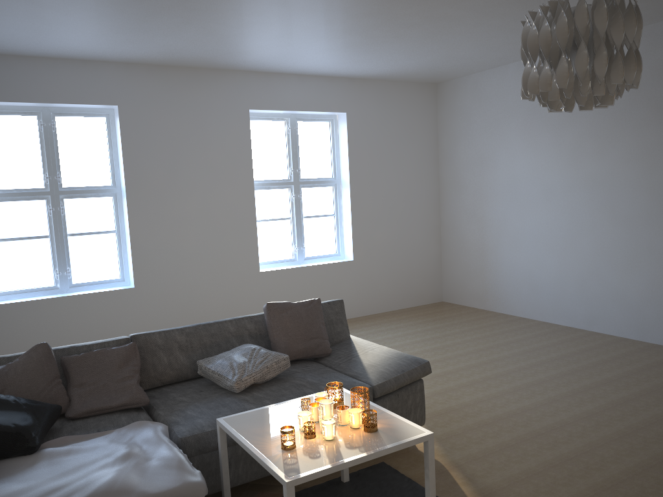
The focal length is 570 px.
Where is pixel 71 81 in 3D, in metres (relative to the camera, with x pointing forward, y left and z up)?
(5.10, 2.31, 1.57)

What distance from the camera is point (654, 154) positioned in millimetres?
4993

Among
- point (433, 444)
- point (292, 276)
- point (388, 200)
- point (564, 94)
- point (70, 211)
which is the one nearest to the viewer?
point (564, 94)

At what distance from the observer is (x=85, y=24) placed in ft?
13.5

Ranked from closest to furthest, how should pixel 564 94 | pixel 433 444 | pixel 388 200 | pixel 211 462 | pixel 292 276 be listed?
pixel 564 94 → pixel 433 444 → pixel 211 462 → pixel 292 276 → pixel 388 200

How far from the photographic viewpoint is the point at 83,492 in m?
2.12

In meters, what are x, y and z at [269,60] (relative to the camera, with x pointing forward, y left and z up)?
(5.51, 0.59, 1.89)

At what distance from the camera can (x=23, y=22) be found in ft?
13.1

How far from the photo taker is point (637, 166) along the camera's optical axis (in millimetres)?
5135

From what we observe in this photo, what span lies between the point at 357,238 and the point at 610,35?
16.8 feet

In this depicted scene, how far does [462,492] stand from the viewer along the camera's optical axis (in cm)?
283

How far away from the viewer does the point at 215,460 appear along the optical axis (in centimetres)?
274

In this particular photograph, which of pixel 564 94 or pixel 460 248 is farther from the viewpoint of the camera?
pixel 460 248

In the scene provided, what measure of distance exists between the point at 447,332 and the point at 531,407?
6.93ft

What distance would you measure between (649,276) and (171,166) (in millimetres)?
4561

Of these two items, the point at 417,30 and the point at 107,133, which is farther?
the point at 107,133

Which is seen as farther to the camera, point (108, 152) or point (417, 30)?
point (108, 152)

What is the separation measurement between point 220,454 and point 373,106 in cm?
505

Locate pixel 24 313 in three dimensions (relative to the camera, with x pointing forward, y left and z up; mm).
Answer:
(5041, 2697, -492)

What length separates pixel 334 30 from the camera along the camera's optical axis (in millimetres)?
4587

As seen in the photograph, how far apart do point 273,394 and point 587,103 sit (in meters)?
2.06

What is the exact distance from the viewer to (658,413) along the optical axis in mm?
3645

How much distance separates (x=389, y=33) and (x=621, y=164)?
245cm
